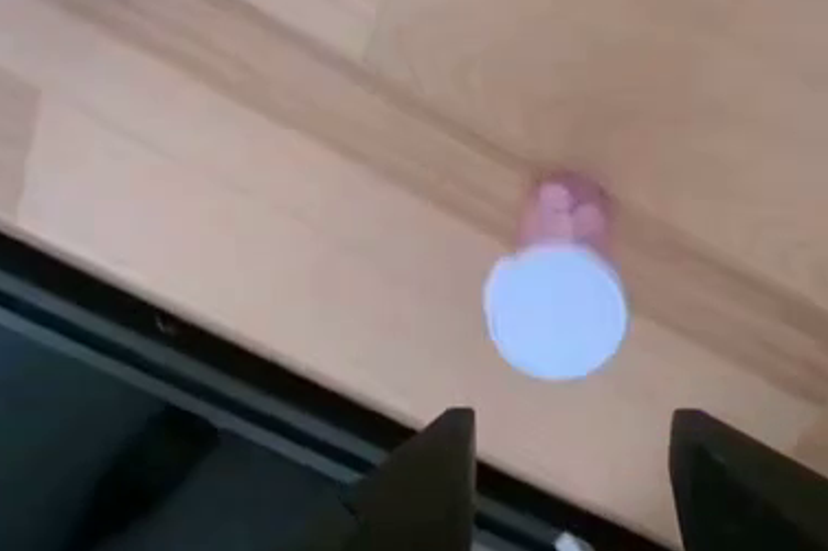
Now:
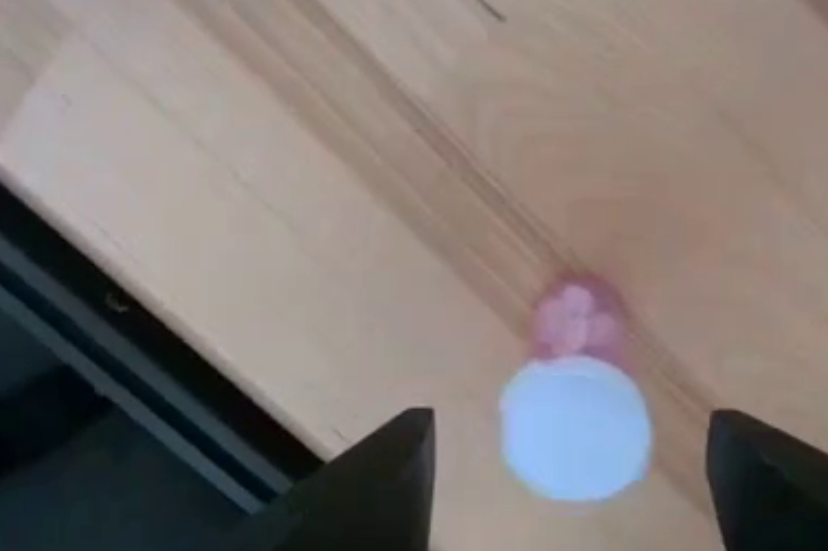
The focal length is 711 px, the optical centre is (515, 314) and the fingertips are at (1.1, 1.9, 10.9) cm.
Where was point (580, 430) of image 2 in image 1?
[557, 310]
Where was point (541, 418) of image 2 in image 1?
[518, 309]
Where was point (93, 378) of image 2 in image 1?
[193, 408]
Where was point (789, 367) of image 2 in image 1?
[782, 203]
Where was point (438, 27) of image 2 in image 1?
out of view
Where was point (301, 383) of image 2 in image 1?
[349, 356]
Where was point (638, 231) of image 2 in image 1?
[595, 117]
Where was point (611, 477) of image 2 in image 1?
[599, 344]
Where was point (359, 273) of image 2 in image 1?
[362, 238]
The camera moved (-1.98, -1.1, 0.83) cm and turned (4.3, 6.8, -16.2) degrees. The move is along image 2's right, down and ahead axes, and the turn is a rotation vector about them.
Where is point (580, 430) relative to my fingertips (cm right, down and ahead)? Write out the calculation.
Same point in image 1: (557, 310)
Lens distortion: small
Corrected for the turn = (557, 310) rotated by (-4.3, -6.8, 16.2) degrees = (466, 363)
Disparity in x = 466 - 580 = -114 px
Pixels from centre = 466 - 515 = -49 px
Depth = (focal length · move right - pixels from centre · move ahead) / disparity = (711 · (-1.98) - (-49) · 0.83) / (-114) = (-1407.78 - (-40.67)) / (-114) = -1367.11 / (-114) = 12.0 cm
Right of the camera = (x - centre x) · depth / focal length = (580 - 515) · 12.0 / 711 = 1.1 cm
Down from the camera = (y - centre y) · depth / focal length = (430 - 314) · 12.0 / 711 = 2.0 cm
Offset = (right, down, depth) - fingertips = (1.1, 2.0, 12.0) - (1.1, 1.9, 10.9) = (0.0, 0.1, 1.1) cm
Between the fingers? maybe
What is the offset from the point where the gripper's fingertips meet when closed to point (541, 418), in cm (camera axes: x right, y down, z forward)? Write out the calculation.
Same point in image 1: (518, 309)
Lens distortion: small
Corrected for the turn = (518, 309) rotated by (-4.3, -6.8, 16.2) degrees = (428, 351)
Disparity in x = 428 - 541 = -113 px
Pixels from centre = 428 - 515 = -87 px
Depth = (focal length · move right - pixels from centre · move ahead) / disparity = (711 · (-1.98) - (-87) · 0.83) / (-113) = (-1407.78 - (-72.21)) / (-113) = -1335.57 / (-113) = 11.8 cm
Right of the camera = (x - centre x) · depth / focal length = (541 - 515) · 11.8 / 711 = 0.4 cm
Down from the camera = (y - centre y) · depth / focal length = (418 - 314) · 11.8 / 711 = 1.7 cm
Offset = (right, down, depth) - fingertips = (0.4, 1.7, 11.8) - (1.1, 1.9, 10.9) = (-0.7, -0.2, 0.9) cm
Between the fingers? maybe
